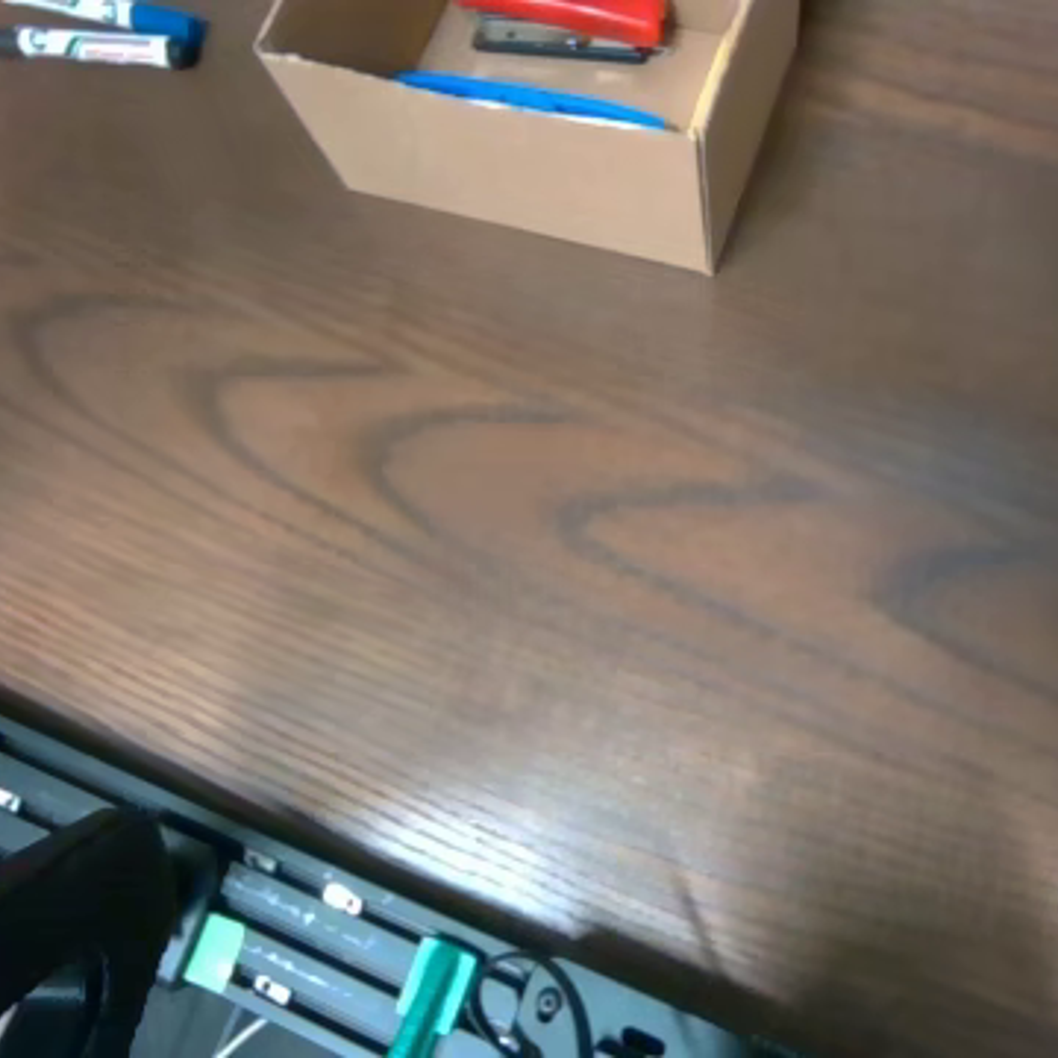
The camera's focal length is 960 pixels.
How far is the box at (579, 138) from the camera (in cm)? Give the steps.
Physical size ≈ 20.3 cm
Endpoints: (310, 138), (762, 138)
Size in the image = 762 - 310 = 452 px
Distance = focal length · physical size / size in the image = 960 · 20.3 / 452 = 43.1 cm
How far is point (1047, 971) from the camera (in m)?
0.339
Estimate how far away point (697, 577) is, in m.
0.396
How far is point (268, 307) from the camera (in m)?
0.463
